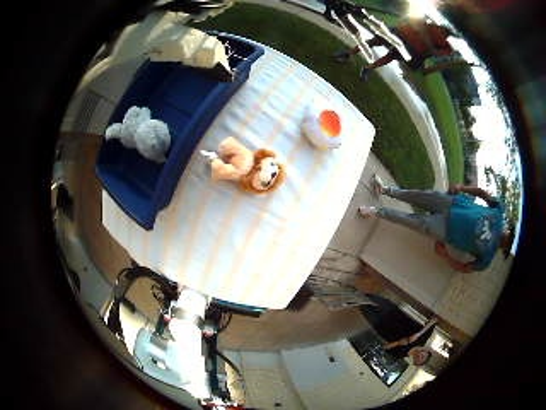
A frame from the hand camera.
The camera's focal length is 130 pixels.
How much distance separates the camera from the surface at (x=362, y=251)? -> I'd say 1431 millimeters.
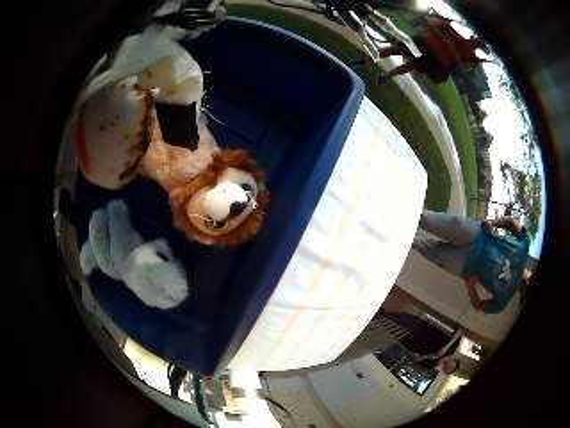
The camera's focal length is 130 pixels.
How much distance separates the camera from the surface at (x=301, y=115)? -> I'd say 146 millimeters.
